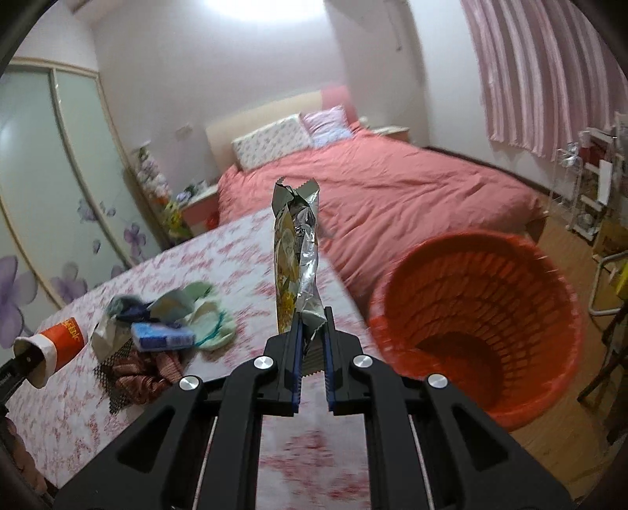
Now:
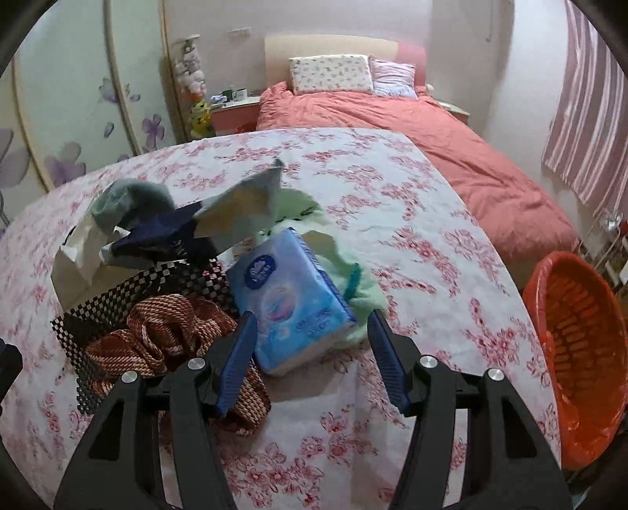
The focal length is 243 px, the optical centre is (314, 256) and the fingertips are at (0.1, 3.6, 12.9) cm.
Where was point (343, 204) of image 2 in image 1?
[230, 279]
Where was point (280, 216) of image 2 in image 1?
[195, 298]
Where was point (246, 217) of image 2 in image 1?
[173, 308]
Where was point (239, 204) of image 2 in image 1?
[167, 304]
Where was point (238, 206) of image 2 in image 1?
[167, 305]
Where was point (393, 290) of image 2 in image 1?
[246, 320]
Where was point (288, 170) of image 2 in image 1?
[207, 265]
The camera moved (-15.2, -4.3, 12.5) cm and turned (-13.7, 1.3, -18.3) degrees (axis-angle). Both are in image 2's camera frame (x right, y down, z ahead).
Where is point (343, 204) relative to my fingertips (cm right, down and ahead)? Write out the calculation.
Same point in image 1: (230, 279)
Lens distortion: small
Corrected for the turn = (230, 279) rotated by (13.7, -1.3, 18.3) degrees = (228, 192)
Shift in x = 228 − 343 = -115 px
Pixels from centre = 228 − 314 = -86 px
Depth = (focal length × move right − pixels from centre × move ahead) ÷ shift = (243 × (-15.2) − (-86) × 12.5) ÷ (-115) = (-3693.6 − (-1075)) ÷ (-115) = -2618.6 ÷ (-115) = 22.8 cm
Right of the camera = (x − centre x) × depth ÷ focal length = (343 − 314) × 22.8 ÷ 243 = 2.7 cm
Down from the camera = (y − centre y) × depth ÷ focal length = (204 − 256) × 22.8 ÷ 243 = -4.9 cm
From the fingertips = (right, down, depth) − fingertips = (2.7, -4.9, 22.8) − (0.1, 3.6, 12.9) = (2.6, -8.5, 9.9) cm
Between the fingers? no
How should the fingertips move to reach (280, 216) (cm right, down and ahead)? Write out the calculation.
Same point in image 1: (195, 298)
Lens distortion: too large to triangulate
Estimated depth ≈ 19.4 cm
Right of the camera = (x − centre x) × depth ÷ focal length = (280 − 314) × 19.4 ÷ 243 = -2.7 cm
Down from the camera = (y − centre y) × depth ÷ focal length = (216 − 256) × 19.4 ÷ 243 = -3.2 cm
From the fingertips = (right, down, depth) − fingertips = (-2.7, -3.2, 19.4) − (0.1, 3.6, 12.9) = (-2.8, -6.8, 6.5) cm
Between the fingers? no
